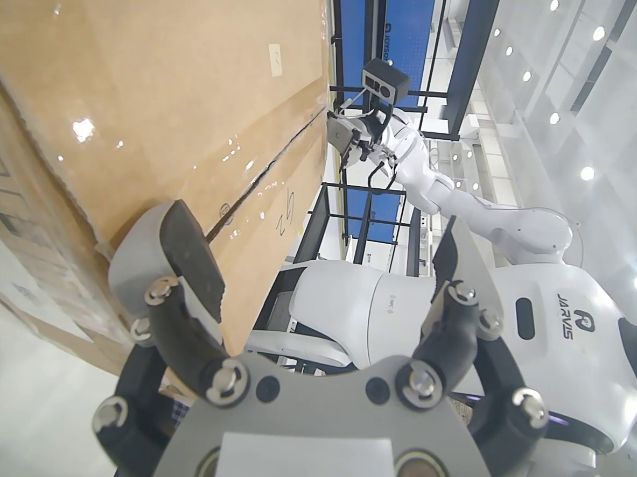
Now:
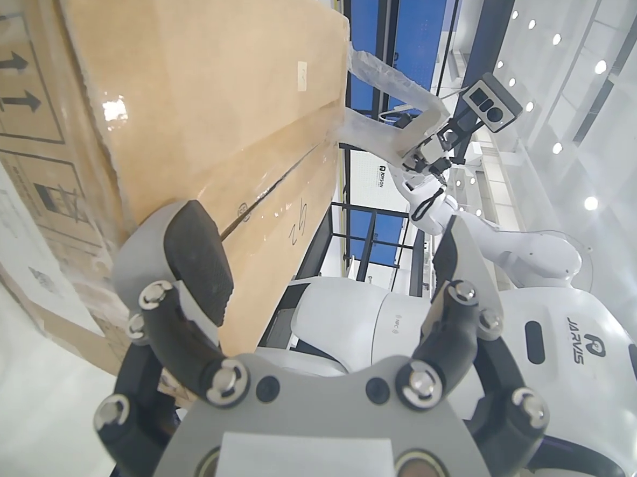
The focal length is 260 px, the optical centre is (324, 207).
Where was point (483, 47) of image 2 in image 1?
[476, 17]
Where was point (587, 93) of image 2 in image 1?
[585, 61]
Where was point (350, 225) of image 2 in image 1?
[347, 204]
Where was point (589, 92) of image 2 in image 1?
[587, 59]
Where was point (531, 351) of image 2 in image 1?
[521, 327]
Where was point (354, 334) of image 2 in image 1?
[350, 315]
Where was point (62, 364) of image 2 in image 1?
[61, 365]
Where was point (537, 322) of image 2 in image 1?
[528, 299]
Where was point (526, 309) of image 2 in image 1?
[517, 286]
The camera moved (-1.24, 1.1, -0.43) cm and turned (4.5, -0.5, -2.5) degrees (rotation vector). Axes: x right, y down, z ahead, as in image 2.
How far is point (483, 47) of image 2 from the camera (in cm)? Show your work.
In image 1: (476, 17)
Lens distortion: too large to triangulate
Estimated depth: about 77.2 cm
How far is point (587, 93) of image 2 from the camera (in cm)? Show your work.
In image 1: (585, 61)
Lens distortion: too large to triangulate
Estimated depth: about 420.5 cm
